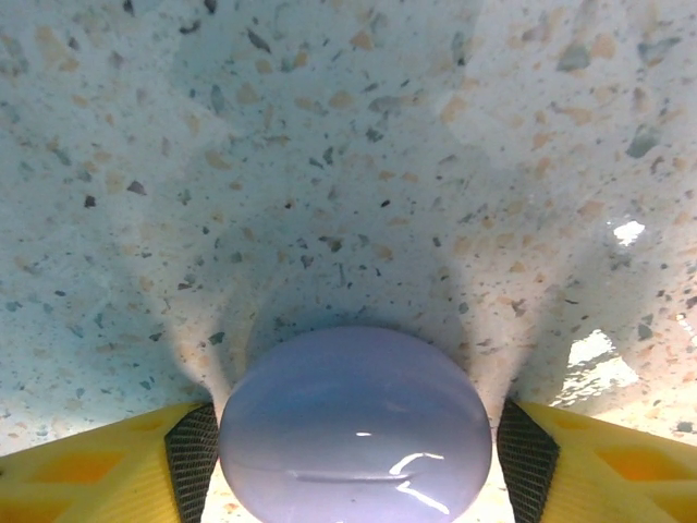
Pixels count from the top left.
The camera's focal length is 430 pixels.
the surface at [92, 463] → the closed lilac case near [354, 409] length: 4.5 cm.
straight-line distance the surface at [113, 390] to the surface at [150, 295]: 2.8 cm.
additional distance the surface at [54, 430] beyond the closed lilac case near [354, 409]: 2.5 cm.
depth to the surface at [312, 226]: 7.0 cm.
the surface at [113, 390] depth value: 8.9 cm.
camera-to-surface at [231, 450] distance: 7.7 cm.
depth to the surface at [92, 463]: 7.0 cm.
